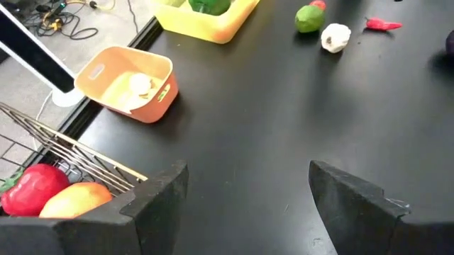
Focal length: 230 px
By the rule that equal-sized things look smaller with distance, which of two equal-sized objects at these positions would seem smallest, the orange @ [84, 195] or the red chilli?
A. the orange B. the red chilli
B.
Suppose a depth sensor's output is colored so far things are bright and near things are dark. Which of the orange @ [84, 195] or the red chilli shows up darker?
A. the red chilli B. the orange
B.
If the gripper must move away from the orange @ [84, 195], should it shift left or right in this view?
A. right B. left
A.
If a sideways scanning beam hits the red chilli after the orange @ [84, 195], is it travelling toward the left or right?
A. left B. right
B.
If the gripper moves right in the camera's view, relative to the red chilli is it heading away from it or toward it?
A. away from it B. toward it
B.
